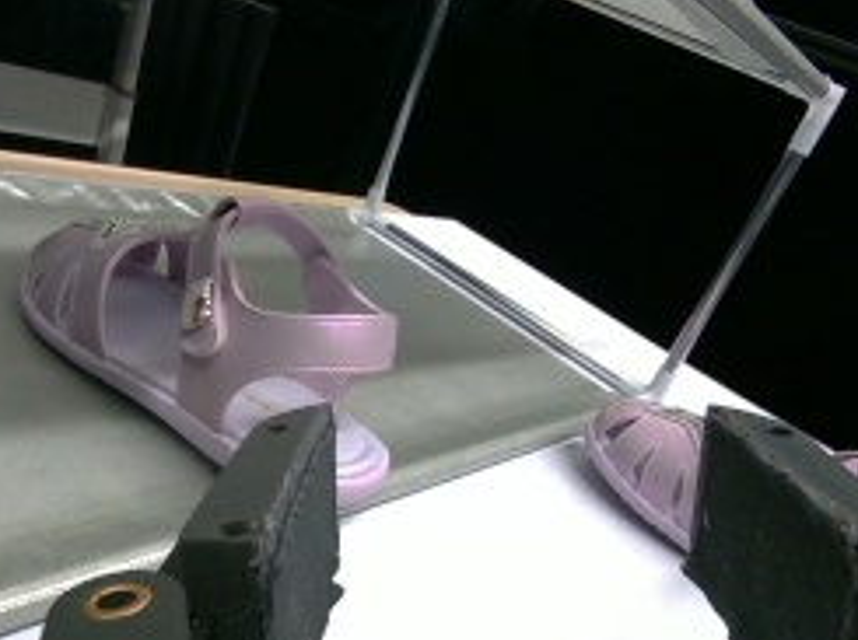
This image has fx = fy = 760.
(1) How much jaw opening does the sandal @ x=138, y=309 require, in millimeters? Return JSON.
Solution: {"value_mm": 108}
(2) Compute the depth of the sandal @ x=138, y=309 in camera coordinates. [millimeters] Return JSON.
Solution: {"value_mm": 301}
